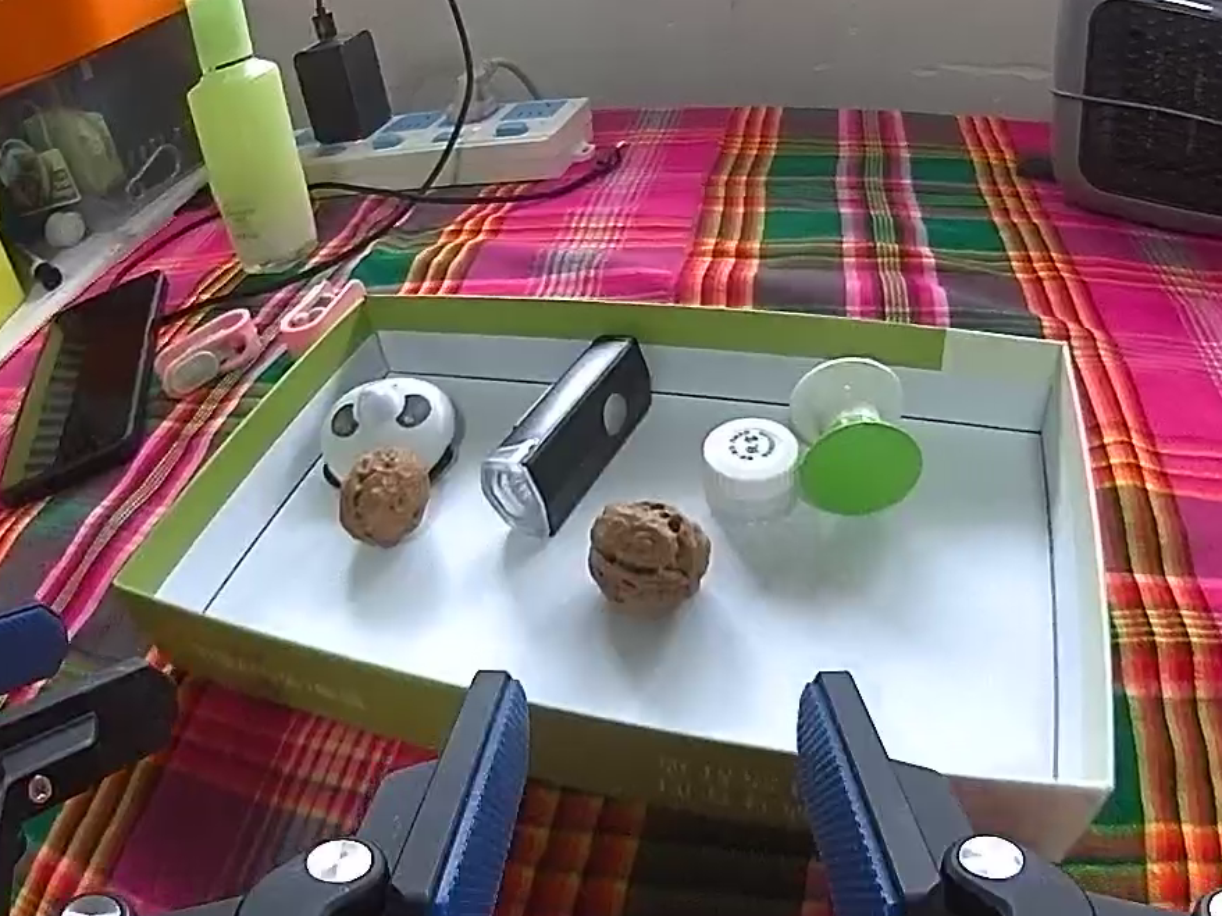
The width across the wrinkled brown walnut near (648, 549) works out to 29 millimetres.
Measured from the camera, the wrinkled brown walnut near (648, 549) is 203 millimetres away.
